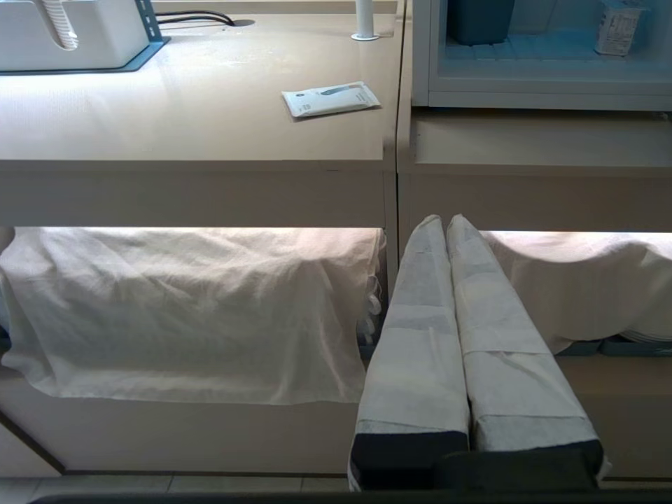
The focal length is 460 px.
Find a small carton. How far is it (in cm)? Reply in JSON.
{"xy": [617, 29], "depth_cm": 61.2}
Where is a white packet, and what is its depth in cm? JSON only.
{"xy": [330, 99], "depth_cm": 63.6}
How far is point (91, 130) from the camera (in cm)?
58.0
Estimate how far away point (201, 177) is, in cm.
53.6
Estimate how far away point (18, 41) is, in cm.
71.2
